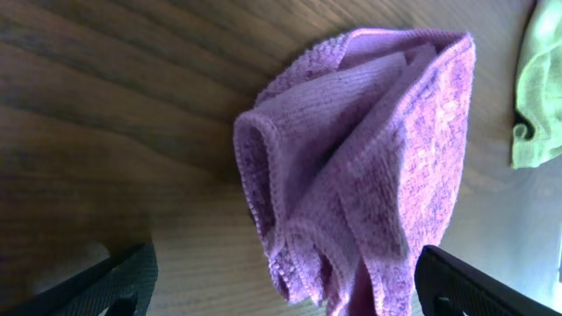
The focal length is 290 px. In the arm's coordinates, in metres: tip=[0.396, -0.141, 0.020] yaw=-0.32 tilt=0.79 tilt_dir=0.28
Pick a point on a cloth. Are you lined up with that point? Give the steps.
Cloth: pixel (349, 135)
Going straight down, the gripper lands at: (233, 237)
Offset right in the image: about 0.032 m
Offset up in the image: about 0.042 m
Image right, in the arm's axes = (cos(yaw), sin(yaw)) = (cos(-0.32), sin(-0.32)) = (0.949, -0.315)
Image up, in the arm's axes = (-sin(yaw), cos(yaw)) = (0.315, 0.949)
Move = offset right * image right + offset up * image up = 0.032 * (0.949, -0.315) + 0.042 * (0.315, 0.949) = (0.044, 0.030) m
Target = tip + move = (0.396, -0.141) + (0.044, 0.030) = (0.440, -0.111) m
Length of the move = sqrt(0.044^2 + 0.030^2) = 0.053 m
Lined up (within 0.02 m)? 0.053 >= 0.02, so no
